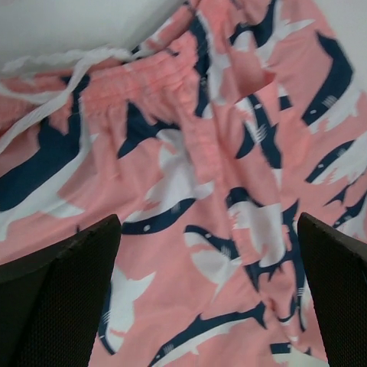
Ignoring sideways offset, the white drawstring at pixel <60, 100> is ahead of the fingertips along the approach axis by 8.0 cm.
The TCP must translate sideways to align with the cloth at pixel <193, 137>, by 1.4 cm to the left.
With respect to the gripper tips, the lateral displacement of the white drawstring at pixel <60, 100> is 9.6 cm to the left.
